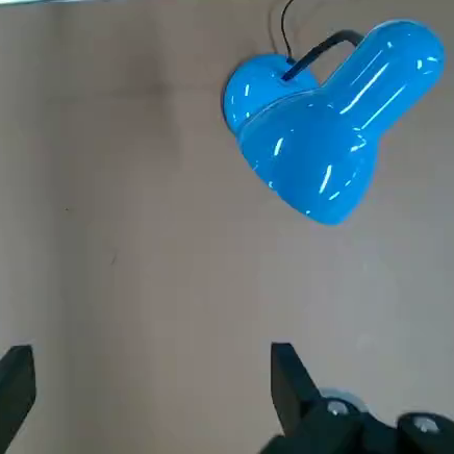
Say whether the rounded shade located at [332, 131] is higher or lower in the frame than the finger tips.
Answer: Higher.
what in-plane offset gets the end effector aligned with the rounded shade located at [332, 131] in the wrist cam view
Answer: 0.108 m to the right, 0.090 m up.
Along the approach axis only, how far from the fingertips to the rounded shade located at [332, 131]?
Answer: 0.117 m.
